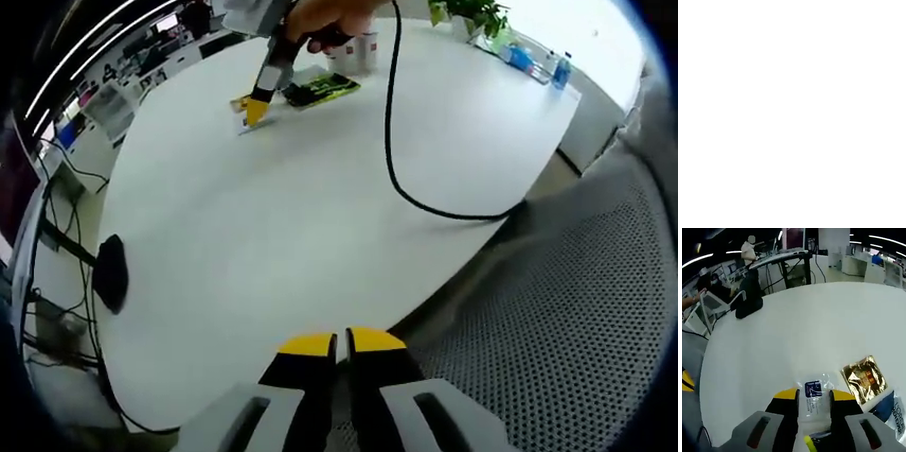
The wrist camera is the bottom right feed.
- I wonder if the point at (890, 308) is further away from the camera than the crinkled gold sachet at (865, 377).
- yes
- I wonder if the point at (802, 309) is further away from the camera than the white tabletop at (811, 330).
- yes
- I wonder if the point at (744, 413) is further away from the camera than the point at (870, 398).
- yes
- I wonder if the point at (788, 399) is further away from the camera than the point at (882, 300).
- no
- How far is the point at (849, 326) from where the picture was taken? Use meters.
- 0.169 meters
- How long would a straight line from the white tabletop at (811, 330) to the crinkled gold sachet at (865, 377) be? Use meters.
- 0.122 meters
